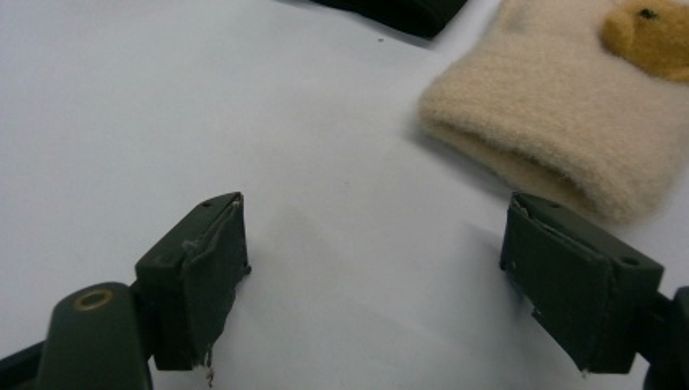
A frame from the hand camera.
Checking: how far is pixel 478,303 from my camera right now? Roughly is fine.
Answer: Pixel 478,303 appears at a camera distance of 0.10 m.
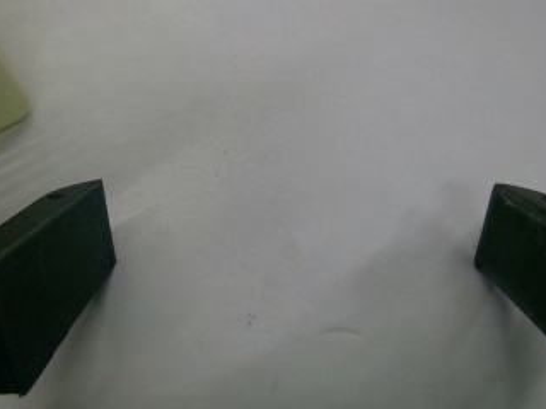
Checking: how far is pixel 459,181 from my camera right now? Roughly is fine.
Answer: Pixel 459,181 appears at a camera distance of 0.11 m.
